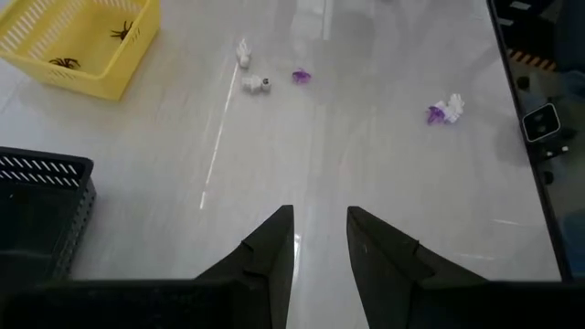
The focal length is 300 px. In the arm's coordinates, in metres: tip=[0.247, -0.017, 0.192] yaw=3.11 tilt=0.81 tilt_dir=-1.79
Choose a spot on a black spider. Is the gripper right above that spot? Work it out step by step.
Black spider: at (69, 60)
Where the gripper would land: (267, 274)
Gap right in the image ~ -0.231 m
Gap up in the image ~ 0.217 m
Image right, in the arm's axes = (cos(yaw), sin(yaw)) = (cos(3.11), sin(3.11)) = (-1.000, 0.032)
Image up, in the arm's axes = (-sin(yaw), cos(yaw)) = (-0.032, -1.000)
Move = gap right * image right + gap up * image up = -0.231 * (-1.000, 0.032) + 0.217 * (-0.032, -1.000) = (0.224, -0.224) m
Goal = tip + move = (0.247, -0.017) + (0.224, -0.224) = (0.471, -0.241) m
Length of the move = sqrt(0.224**2 + (-0.224)**2) = 0.317 m
Lined up (within 0.02 m)? 0.317 >= 0.02, so no
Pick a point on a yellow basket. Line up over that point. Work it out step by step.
Yellow basket: at (51, 28)
Where the gripper would land: (267, 274)
Gap right in the image ~ -0.251 m
Gap up in the image ~ 0.245 m
Image right, in the arm's axes = (cos(yaw), sin(yaw)) = (cos(3.11), sin(3.11)) = (-1.000, 0.032)
Image up, in the arm's axes = (-sin(yaw), cos(yaw)) = (-0.032, -1.000)
Move = gap right * image right + gap up * image up = -0.251 * (-1.000, 0.032) + 0.245 * (-0.032, -1.000) = (0.243, -0.253) m
Goal = tip + move = (0.247, -0.017) + (0.243, -0.253) = (0.490, -0.270) m
Length of the move = sqrt(0.243**2 + (-0.253)**2) = 0.351 m
Lined up before moving (within 0.02 m)? 0.351 >= 0.02, so no
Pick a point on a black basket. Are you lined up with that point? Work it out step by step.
Black basket: at (47, 191)
Where the gripper would land: (267, 274)
Gap right in the image ~ -0.207 m
Gap up in the image ~ 0.066 m
Image right, in the arm's axes = (cos(yaw), sin(yaw)) = (cos(3.11), sin(3.11)) = (-1.000, 0.032)
Image up, in the arm's axes = (-sin(yaw), cos(yaw)) = (-0.032, -1.000)
Move = gap right * image right + gap up * image up = -0.207 * (-1.000, 0.032) + 0.066 * (-0.032, -1.000) = (0.205, -0.073) m
Goal = tip + move = (0.247, -0.017) + (0.205, -0.073) = (0.452, -0.090) m
Length of the move = sqrt(0.205**2 + (-0.073)**2) = 0.218 m
Lined up (within 0.02 m)? 0.218 >= 0.02, so no
